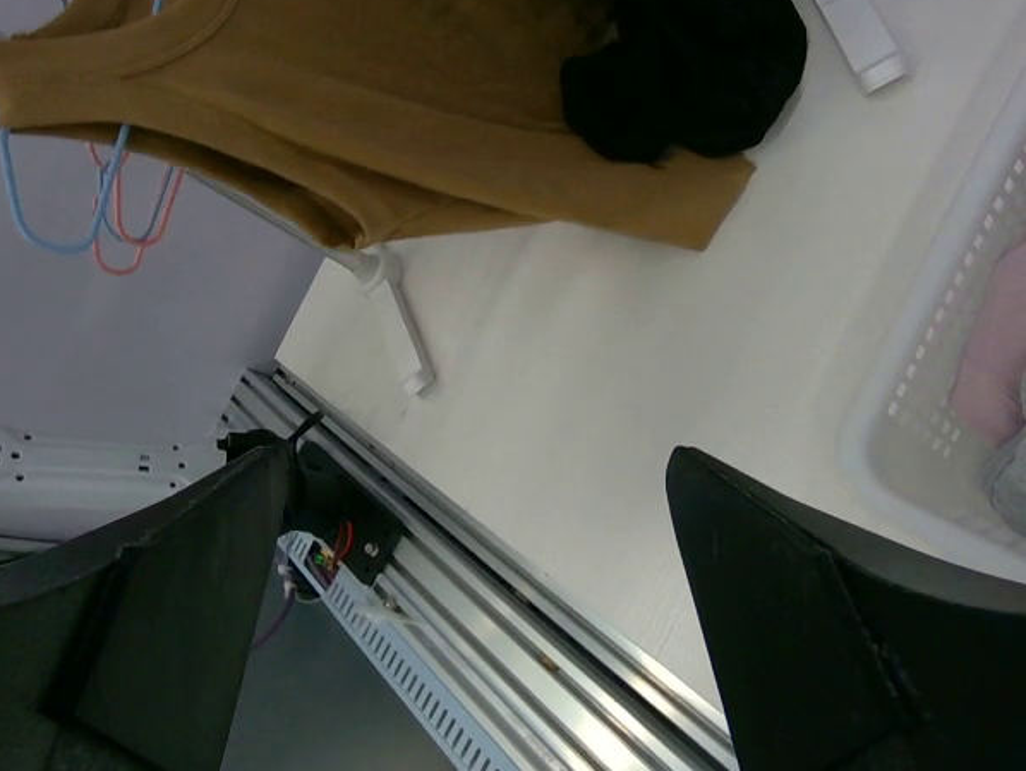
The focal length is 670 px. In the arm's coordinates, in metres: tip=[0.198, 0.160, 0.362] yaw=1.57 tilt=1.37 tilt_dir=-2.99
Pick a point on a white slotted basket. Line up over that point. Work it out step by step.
White slotted basket: at (910, 457)
Spot straight below the gripper: (850, 597)
Offset right in the image ≈ 0.057 m
Offset up in the image ≈ 0.058 m
Image right, in the arm's axes = (cos(yaw), sin(yaw)) = (cos(1.57), sin(1.57)) = (0.001, 1.000)
Image up, in the arm's axes = (-sin(yaw), cos(yaw)) = (-1.000, 0.001)
Move = offset right × image right + offset up × image up = 0.057 × (0.001, 1.000) + 0.058 × (-1.000, 0.001) = (-0.058, 0.057) m
New position = tip + move = (0.198, 0.160) + (-0.058, 0.057) = (0.140, 0.217) m
Distance to move = √((-0.058)² + 0.057²) = 0.081 m
Lined up already (within 0.02 m)? 0.081 ≥ 0.02, so no
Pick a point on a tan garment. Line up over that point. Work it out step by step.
Tan garment: at (368, 88)
Spot straight below the gripper: (850, 597)
Offset right in the image ≈ -0.150 m
Offset up in the image ≈ 0.289 m
Image right, in the arm's axes = (cos(yaw), sin(yaw)) = (cos(1.57), sin(1.57)) = (0.001, 1.000)
Image up, in the arm's axes = (-sin(yaw), cos(yaw)) = (-1.000, 0.001)
Move = offset right × image right + offset up × image up = -0.150 × (0.001, 1.000) + 0.289 × (-1.000, 0.001) = (-0.289, -0.150) m
New position = tip + move = (0.198, 0.160) + (-0.289, -0.150) = (-0.091, 0.010) m
Distance to move = √((-0.289)² + (-0.150)²) = 0.326 m
Lined up already (within 0.02 m)? 0.326 ≥ 0.02, so no
